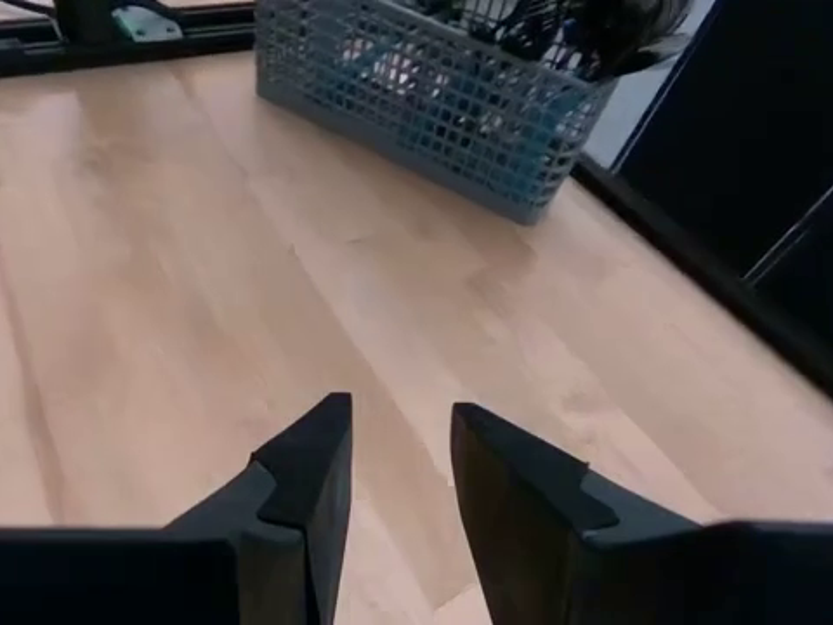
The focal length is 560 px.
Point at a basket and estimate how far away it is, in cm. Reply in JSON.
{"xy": [472, 113], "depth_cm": 45.2}
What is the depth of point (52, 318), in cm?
35.4
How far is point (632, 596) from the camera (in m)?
0.05
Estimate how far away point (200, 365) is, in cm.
34.9
